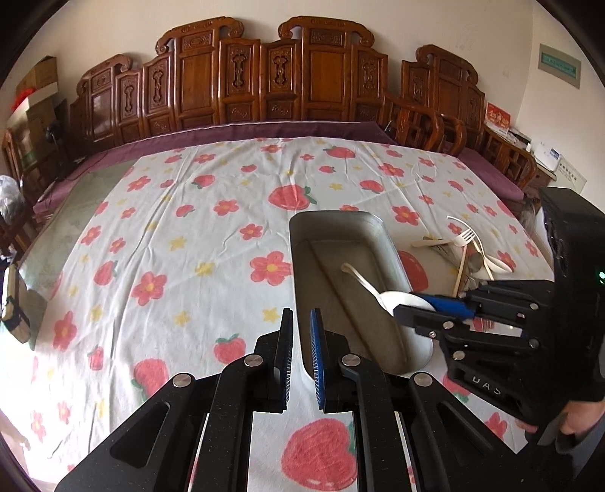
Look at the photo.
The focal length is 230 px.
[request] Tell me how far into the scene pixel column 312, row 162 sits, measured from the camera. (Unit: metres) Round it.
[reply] 0.50 metres
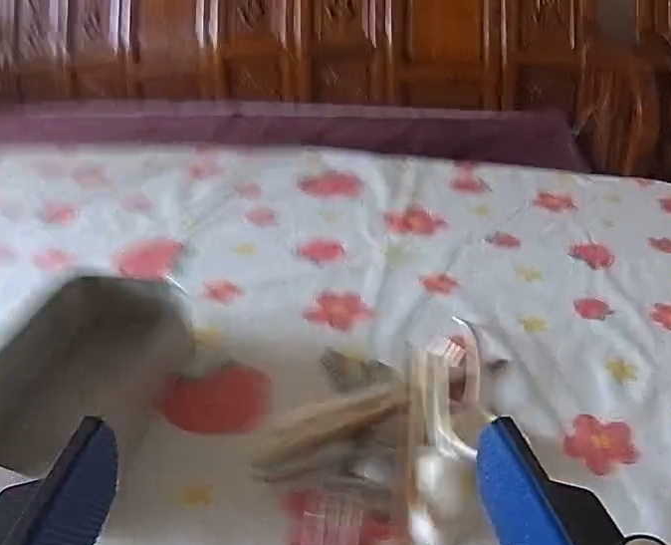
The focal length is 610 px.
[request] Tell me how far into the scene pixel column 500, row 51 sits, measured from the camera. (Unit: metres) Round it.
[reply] 1.31 metres
